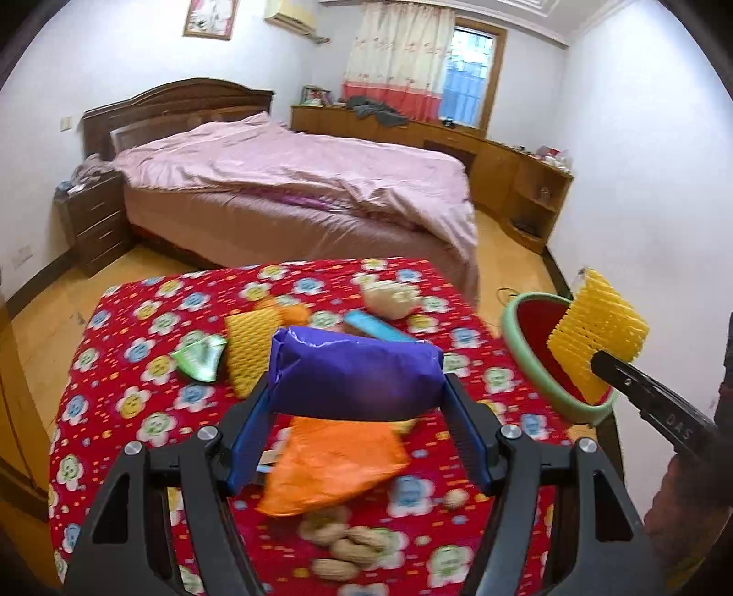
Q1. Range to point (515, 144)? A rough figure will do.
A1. Approximately 2.55 meters.

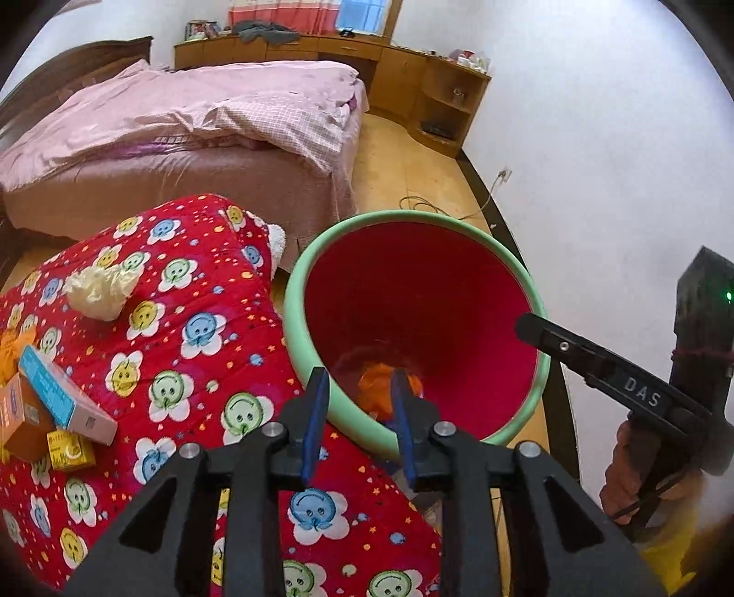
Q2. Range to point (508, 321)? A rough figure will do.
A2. Approximately 0.28 meters.

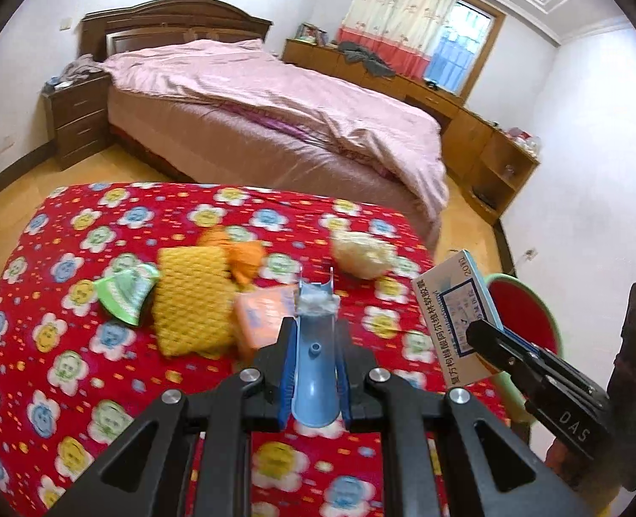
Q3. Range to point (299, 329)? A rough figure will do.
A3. Approximately 0.11 meters.

